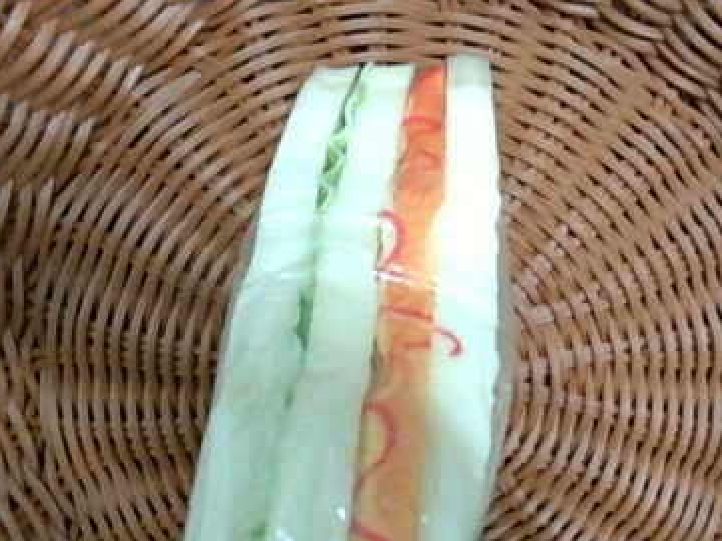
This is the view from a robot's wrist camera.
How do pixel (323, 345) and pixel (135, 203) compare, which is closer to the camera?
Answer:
Pixel (323, 345).
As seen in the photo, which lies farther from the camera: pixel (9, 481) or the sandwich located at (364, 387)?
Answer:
Pixel (9, 481).
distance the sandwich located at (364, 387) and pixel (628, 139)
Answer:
124 mm.
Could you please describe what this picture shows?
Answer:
A wrapped sandwich with white bread, a green leafy filling and an orange filling lies in a brown woven basket.
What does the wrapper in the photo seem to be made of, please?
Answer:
Clear plastic.
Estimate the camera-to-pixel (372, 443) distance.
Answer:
125 mm.
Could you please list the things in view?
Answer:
A wrapped sandwich and a woven basket.
